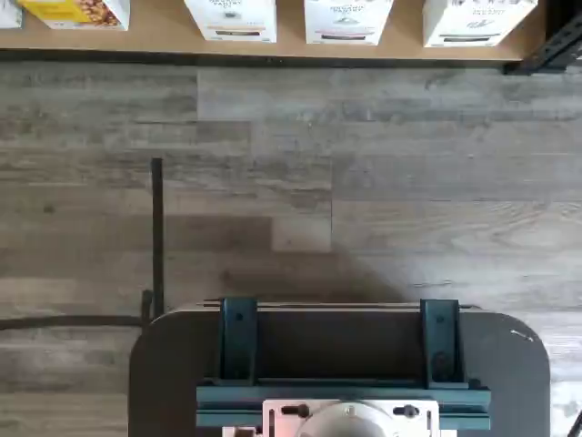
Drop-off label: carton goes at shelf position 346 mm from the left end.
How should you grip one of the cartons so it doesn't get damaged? Gently, by its sides, without crushing it.
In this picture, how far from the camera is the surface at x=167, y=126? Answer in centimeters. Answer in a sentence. The depth of the surface at x=167, y=126 is 100 centimetres.
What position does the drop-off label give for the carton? The label gives 346 mm from the left end.
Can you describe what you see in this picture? I see a grey wood-look floor with a row of mostly white cartons on a wooden shelf at the top, and a dark piece of equipment with metal brackets at the bottom.
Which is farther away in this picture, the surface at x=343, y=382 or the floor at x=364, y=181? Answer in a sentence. Of the pair the surface at x=343, y=382 and the floor at x=364, y=181, the one farther out is the floor at x=364, y=181.
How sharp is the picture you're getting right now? Slightly soft and low-resolution.
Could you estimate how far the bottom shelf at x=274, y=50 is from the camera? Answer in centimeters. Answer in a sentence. The range from the camera to the bottom shelf at x=274, y=50 is 93 centimetres.
